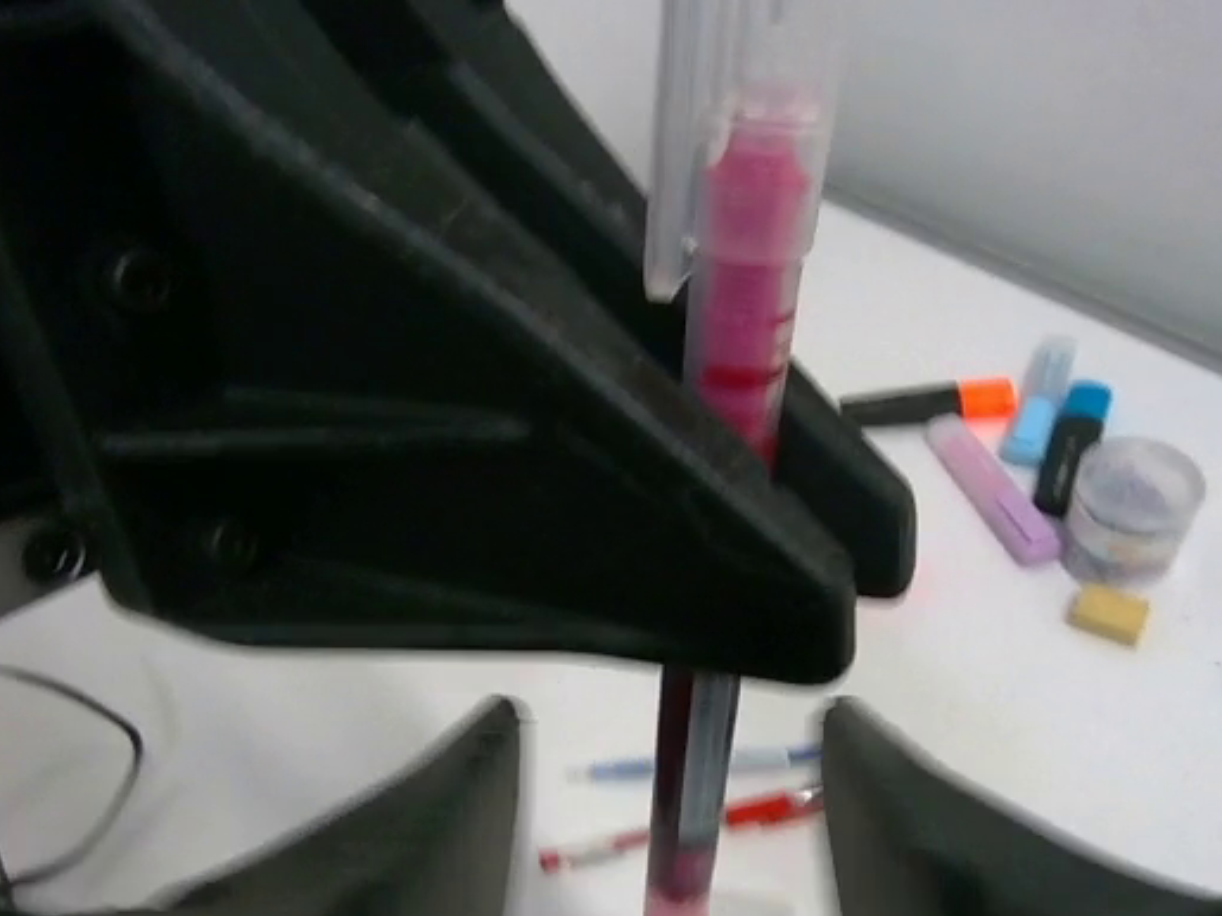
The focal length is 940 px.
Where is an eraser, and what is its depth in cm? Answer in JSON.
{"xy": [1111, 615], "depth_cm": 45.5}
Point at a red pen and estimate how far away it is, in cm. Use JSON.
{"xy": [779, 808], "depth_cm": 41.4}
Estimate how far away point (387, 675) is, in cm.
49.1
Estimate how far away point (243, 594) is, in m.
0.108
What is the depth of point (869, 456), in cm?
10.2
